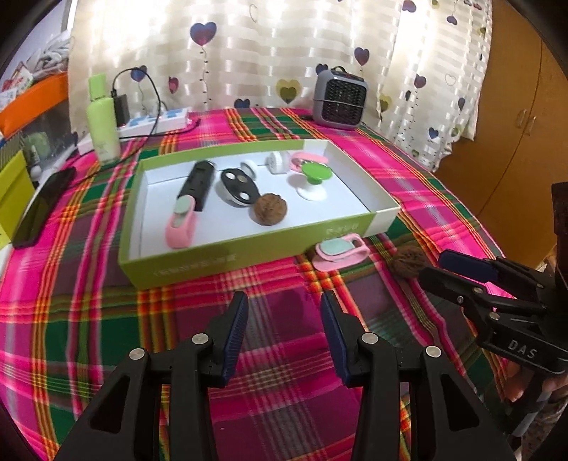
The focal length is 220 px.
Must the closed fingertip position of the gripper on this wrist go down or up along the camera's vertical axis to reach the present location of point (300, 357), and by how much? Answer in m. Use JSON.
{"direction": "down", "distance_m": 0.040}

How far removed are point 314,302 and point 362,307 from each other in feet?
0.127

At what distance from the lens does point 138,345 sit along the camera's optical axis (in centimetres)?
11.2

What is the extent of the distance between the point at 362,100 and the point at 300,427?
52.8cm

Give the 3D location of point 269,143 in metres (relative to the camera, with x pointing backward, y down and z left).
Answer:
(-0.247, -0.119, 0.018)

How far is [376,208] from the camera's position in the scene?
0.223m

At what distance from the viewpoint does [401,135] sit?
0.762m

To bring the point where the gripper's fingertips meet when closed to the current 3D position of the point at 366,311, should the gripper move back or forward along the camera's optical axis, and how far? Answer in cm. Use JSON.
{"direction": "forward", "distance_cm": 2.3}

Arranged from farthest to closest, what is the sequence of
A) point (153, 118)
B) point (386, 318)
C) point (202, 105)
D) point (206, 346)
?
point (202, 105)
point (153, 118)
point (386, 318)
point (206, 346)

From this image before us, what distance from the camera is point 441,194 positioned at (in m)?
0.310

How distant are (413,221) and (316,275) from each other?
6.36 inches

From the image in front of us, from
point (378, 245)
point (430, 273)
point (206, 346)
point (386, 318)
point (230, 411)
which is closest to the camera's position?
point (206, 346)

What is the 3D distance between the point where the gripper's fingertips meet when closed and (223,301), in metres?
0.046

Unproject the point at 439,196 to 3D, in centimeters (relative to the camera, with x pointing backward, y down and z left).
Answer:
(-30.3, -7.8, -26.9)

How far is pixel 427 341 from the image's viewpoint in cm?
13.6

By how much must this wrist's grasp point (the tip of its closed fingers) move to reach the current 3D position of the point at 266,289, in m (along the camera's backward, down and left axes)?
(-0.026, 0.001, 0.013)

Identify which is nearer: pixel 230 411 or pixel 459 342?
pixel 230 411

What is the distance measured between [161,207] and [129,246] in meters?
0.076

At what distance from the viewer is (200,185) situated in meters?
0.197

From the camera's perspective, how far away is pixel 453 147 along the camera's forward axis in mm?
722

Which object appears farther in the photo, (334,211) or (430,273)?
(334,211)

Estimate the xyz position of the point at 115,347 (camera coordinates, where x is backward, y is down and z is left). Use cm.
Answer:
(-10.6, 7.4, 11.8)

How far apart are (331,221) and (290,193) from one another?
0.289 ft

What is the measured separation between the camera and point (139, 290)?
0.135 meters

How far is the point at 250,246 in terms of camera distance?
14.8 centimetres

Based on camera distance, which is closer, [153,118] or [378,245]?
[378,245]

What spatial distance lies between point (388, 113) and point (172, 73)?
0.681 m
